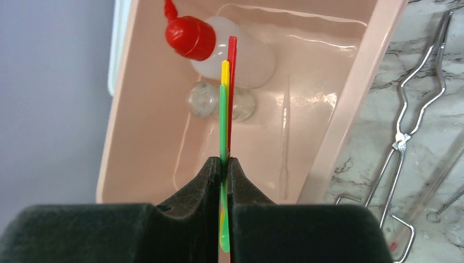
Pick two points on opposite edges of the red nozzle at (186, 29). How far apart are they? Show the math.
Real size ≈ 2.9 cm
Edge pixels: (174, 49), (194, 17)
Size in pixels = √((194 - 174)² + (49 - 17)²) = 38 px
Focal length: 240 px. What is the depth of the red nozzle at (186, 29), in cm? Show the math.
Distance = focal length · real size / size in pixels = 240 · 2.9 / 38 = 18.3 cm
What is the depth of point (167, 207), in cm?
7.2
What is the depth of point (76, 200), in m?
0.458
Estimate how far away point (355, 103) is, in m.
0.126
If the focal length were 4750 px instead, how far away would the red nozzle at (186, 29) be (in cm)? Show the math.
Distance = focal length · real size / size in pixels = 4750 · 2.9 / 38 = 362.5 cm
